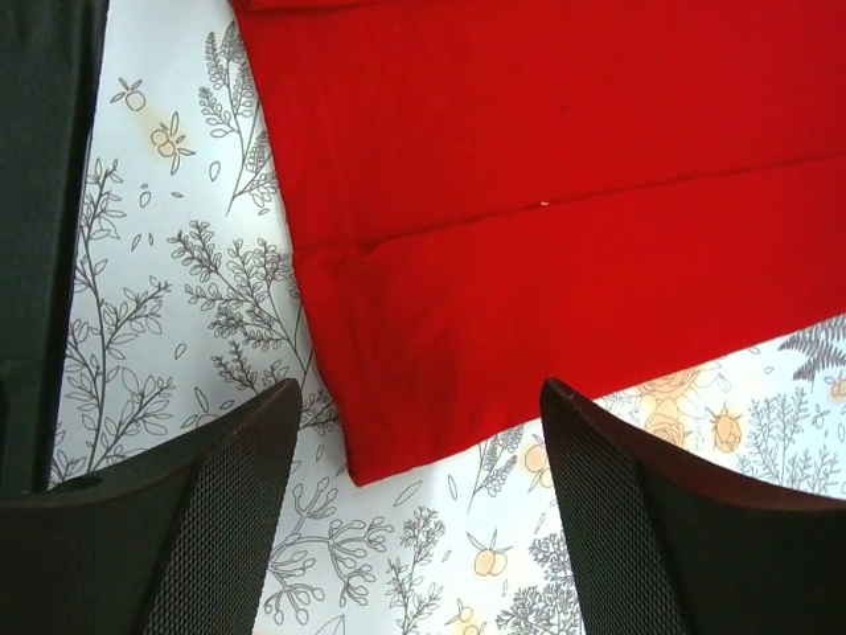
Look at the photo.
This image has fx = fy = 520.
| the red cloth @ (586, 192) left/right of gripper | right |
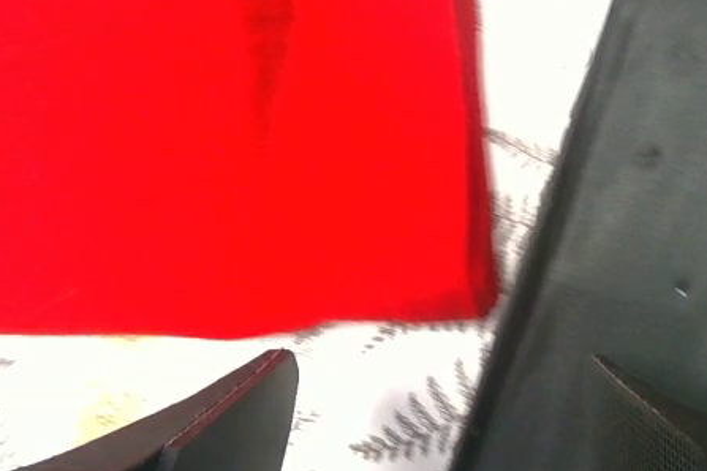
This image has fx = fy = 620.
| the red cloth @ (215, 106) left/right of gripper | left |
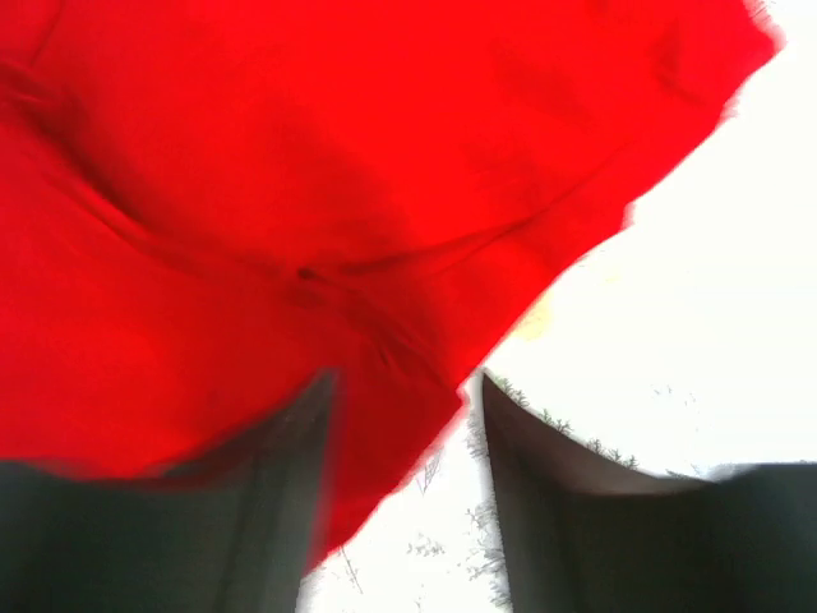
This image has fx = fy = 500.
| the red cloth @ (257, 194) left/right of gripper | left |
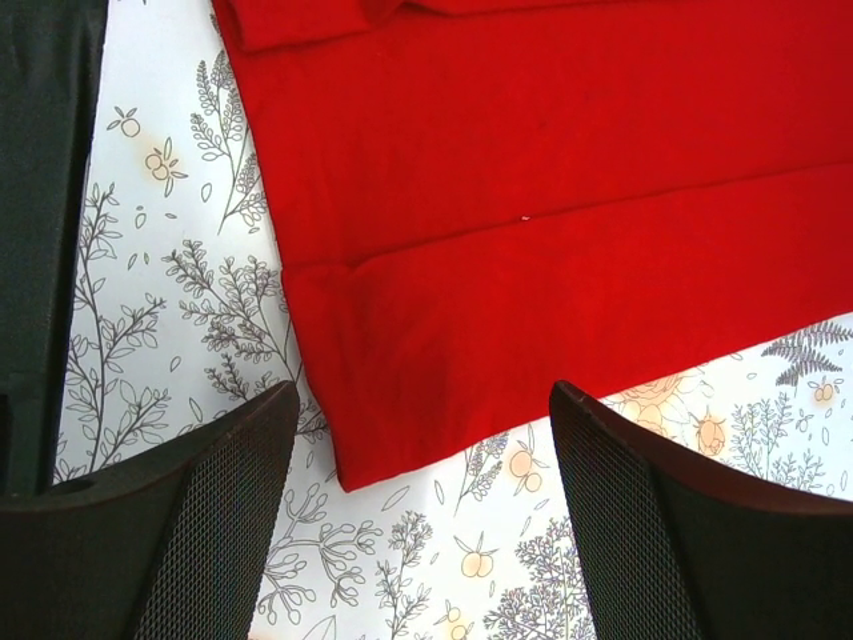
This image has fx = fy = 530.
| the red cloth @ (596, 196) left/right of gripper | right |
